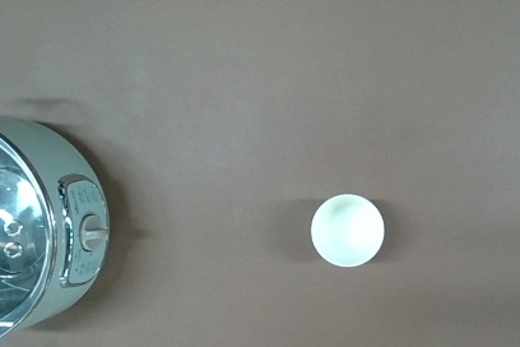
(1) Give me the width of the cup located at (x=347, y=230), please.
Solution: Width-wise, the cup located at (x=347, y=230) comes in at 78 mm.
